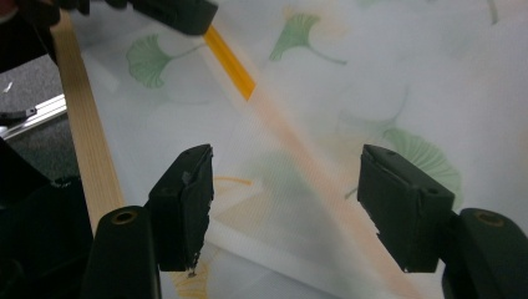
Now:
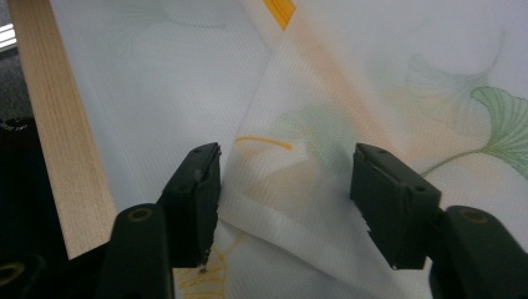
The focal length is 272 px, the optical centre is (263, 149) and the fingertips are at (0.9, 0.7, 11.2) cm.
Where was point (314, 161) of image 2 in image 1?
[268, 192]
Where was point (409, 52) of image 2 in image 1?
[337, 109]
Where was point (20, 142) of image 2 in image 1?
[65, 195]
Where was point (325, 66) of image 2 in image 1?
[277, 124]
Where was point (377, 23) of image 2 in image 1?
[314, 89]
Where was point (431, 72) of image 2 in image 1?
[354, 121]
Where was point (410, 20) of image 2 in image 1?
[338, 85]
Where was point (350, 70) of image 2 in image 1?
[295, 125]
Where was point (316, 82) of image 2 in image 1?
[271, 135]
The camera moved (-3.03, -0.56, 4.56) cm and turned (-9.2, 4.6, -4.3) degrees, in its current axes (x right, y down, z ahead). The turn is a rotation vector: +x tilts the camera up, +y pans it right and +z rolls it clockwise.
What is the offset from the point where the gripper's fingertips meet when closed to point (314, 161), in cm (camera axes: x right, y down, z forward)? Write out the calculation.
Match in image 1: (268, 192)
Lens distortion: small
Without the rotation = (268, 192) rotated by (9.2, -4.6, 4.3) degrees = (245, 147)
Shift in x = 245 - 314 = -69 px
Pixels from centre = 245 - 263 = -18 px
Depth = (focal length × move right - pixels from centre × move ahead) / shift = (272 × (-3.03) - (-18) × 4.56) / (-69) = (-824.16 - (-82.08)) / (-69) = -742.08 / (-69) = 10.8 cm
Right of the camera = (x - centre x) × depth / focal length = (314 - 263) × 10.8 / 272 = 2.0 cm
Down from the camera = (y - centre y) × depth / focal length = (161 - 149) × 10.8 / 272 = 0.5 cm
From the fingertips = (right, down, depth) - fingertips = (2.0, 0.5, 10.8) - (0.9, 0.7, 11.2) = (1.1, -0.2, -0.4) cm
Between the fingers? yes
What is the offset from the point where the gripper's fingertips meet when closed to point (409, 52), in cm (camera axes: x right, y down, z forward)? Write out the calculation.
Match in image 1: (337, 109)
Lens distortion: small
Without the rotation = (337, 109) rotated by (9.2, -4.6, 4.3) degrees = (321, 69)
Shift in x = 321 - 409 = -88 px
Pixels from centre = 321 - 263 = 58 px
Depth = (focal length × move right - pixels from centre × move ahead) / shift = (272 × (-3.03) - 58 × 4.56) / (-88) = (-824.16 - 264.48) / (-88) = -1088.64 / (-88) = 12.4 cm
Right of the camera = (x - centre x) × depth / focal length = (409 - 263) × 12.4 / 272 = 6.7 cm
Down from the camera = (y - centre y) × depth / focal length = (52 - 149) × 12.4 / 272 = -4.4 cm
From the fingertips = (right, down, depth) - fingertips = (6.7, -4.4, 12.4) - (0.9, 0.7, 11.2) = (5.8, -5.1, 1.2) cm
Between the fingers? no
